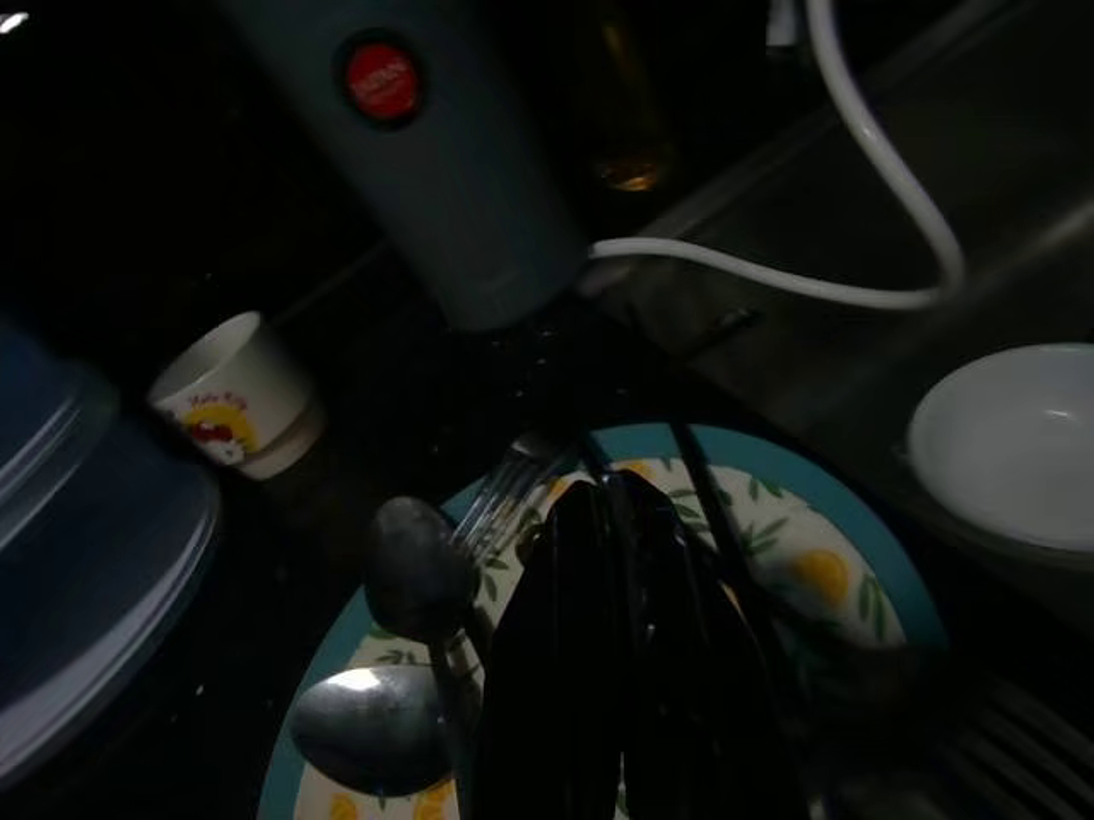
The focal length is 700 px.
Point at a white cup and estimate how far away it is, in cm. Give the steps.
Pixel: (231, 395)
Opposite edges: (195, 443), (294, 364)
Apparent size = sqrt((294 - 195)**2 + (443 - 364)**2) = 127 px
True size ~ 7.4 cm
Depth = focal length * true size / apparent size = 700 * 7.4 / 127 = 40.8 cm
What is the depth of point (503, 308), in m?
0.430
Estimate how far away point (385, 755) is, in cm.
22.3
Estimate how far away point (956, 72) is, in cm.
47.6
